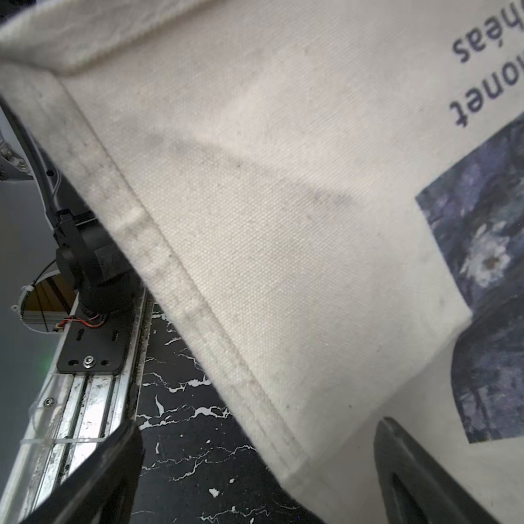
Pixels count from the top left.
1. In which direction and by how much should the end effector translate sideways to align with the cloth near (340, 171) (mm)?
Right: 31 mm
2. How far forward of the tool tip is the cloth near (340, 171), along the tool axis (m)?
0.058 m
